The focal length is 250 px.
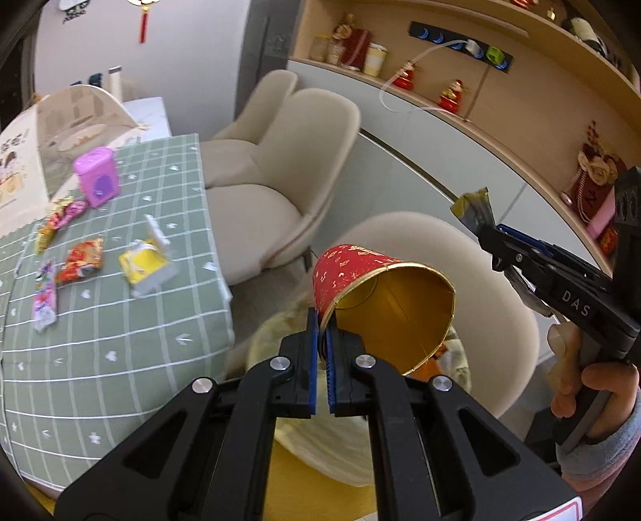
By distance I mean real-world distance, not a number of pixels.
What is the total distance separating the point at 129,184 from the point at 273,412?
0.519 metres

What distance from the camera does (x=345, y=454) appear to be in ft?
0.555

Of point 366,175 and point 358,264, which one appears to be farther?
point 366,175

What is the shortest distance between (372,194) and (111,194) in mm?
836

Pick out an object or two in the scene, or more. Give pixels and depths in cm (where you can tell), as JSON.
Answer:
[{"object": "mesh food cover", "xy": [60, 132]}, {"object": "green checked tablecloth", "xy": [120, 361], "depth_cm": 18.8}, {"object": "red paper cup", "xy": [361, 273], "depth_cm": 10.7}, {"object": "wrapper", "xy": [473, 209], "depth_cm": 14.7}, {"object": "yellow carton", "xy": [146, 267], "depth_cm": 24.5}, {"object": "pink box", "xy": [98, 176]}]

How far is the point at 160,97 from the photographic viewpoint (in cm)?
80.8

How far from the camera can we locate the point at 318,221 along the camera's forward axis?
0.809m

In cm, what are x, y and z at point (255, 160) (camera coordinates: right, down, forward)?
(-26.8, -40.8, 97.7)

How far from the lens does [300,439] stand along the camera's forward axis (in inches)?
7.87

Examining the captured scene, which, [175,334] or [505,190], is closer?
[175,334]

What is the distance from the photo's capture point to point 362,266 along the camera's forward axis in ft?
0.374

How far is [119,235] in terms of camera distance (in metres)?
0.293

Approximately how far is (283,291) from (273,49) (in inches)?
57.26

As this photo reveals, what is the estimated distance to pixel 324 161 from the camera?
75.5 centimetres

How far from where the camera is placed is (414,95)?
0.710 m

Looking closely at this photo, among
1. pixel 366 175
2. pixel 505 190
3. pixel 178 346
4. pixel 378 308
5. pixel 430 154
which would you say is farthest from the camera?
pixel 366 175

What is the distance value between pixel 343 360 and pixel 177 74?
7.217 ft

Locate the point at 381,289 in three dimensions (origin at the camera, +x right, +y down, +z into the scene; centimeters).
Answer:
(4.4, 2.3, 16.6)
